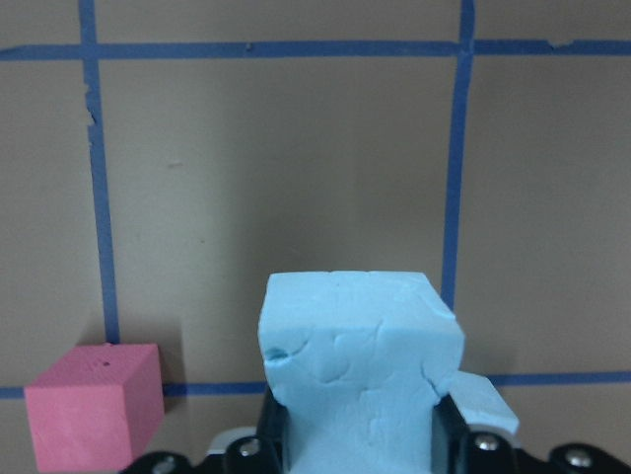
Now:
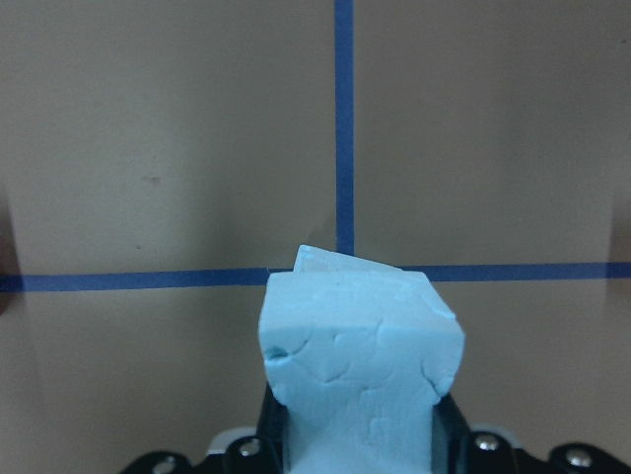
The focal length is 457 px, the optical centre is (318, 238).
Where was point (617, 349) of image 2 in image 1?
out of view
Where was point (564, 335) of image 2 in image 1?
[612, 427]
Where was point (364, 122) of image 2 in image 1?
[464, 270]
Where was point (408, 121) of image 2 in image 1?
[498, 269]
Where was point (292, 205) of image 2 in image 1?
hidden
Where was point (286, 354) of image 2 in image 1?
moved
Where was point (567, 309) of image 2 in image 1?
[615, 407]
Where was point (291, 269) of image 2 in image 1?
hidden
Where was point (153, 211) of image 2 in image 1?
hidden
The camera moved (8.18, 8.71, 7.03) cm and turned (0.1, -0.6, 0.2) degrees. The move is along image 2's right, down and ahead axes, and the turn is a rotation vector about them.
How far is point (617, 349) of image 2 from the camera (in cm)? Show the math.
In image 1: out of view, so can't triangulate
Estimated depth ~ 28.3 cm
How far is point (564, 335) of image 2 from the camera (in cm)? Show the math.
In image 1: (612, 427)
Lens distortion: small
Without the rotation = (612, 427) rotated by (-0.1, 0.6, -0.2) degrees = (620, 428)
Disparity in y = 428 - 335 = 93 px
Pixels from centre = 428 - 238 = 190 px
Depth = (focal length * move down - pixels from centre * move ahead) / disparity = (457 * 8.71 - 190 * 7.03) / 93 = (3980.47 - 1335.7) / 93 = 2644.77 / 93 = 28.4 cm
